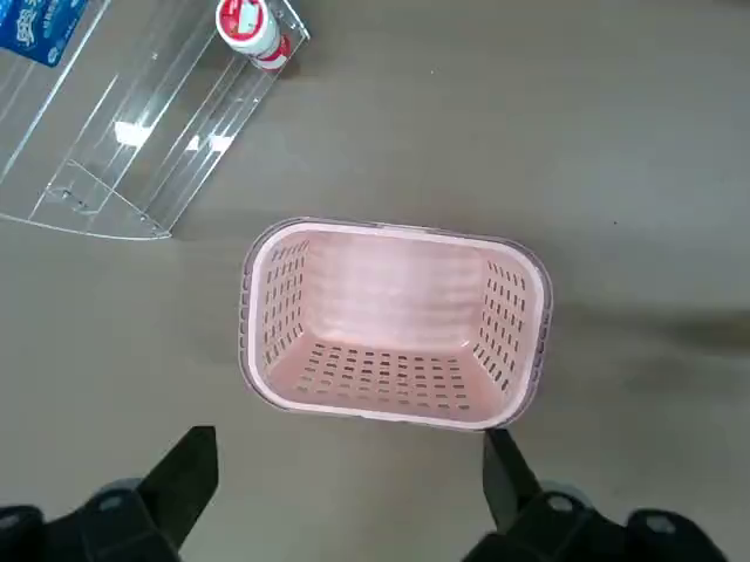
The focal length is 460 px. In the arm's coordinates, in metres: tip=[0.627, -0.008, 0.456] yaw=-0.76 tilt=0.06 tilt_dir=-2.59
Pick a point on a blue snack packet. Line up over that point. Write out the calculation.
Blue snack packet: at (38, 28)
Spot straight below the gripper: (381, 264)
Error right in the picture ≈ -0.255 m
Error up in the picture ≈ 0.213 m
Picture right, in the arm's axes = (cos(yaw), sin(yaw)) = (cos(-0.76), sin(-0.76)) = (0.725, -0.689)
Picture up, in the arm's axes = (-sin(yaw), cos(yaw)) = (0.689, 0.725)
Move = error right * picture right + error up * picture up = -0.255 * (0.725, -0.689) + 0.213 * (0.689, 0.725) = (-0.038, 0.330) m
Target = tip + move = (0.627, -0.008) + (-0.038, 0.330) = (0.589, 0.322) m
Distance to move = sqrt((-0.038)^2 + 0.330^2) = 0.332 m
Already lined up (within 0.02 m)? 0.332 >= 0.02, so no
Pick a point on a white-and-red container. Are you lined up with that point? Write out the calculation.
White-and-red container: at (246, 22)
Spot straight below the gripper: (381, 264)
Error right in the picture ≈ -0.127 m
Error up in the picture ≈ 0.256 m
Picture right, in the arm's axes = (cos(yaw), sin(yaw)) = (cos(-0.76), sin(-0.76)) = (0.725, -0.689)
Picture up, in the arm's axes = (-sin(yaw), cos(yaw)) = (0.689, 0.725)
Move = error right * picture right + error up * picture up = -0.127 * (0.725, -0.689) + 0.256 * (0.689, 0.725) = (0.084, 0.273) m
Target = tip + move = (0.627, -0.008) + (0.084, 0.273) = (0.711, 0.265) m
Distance to move = sqrt(0.084^2 + 0.273^2) = 0.286 m
Lined up (within 0.02 m)? 0.286 >= 0.02, so no
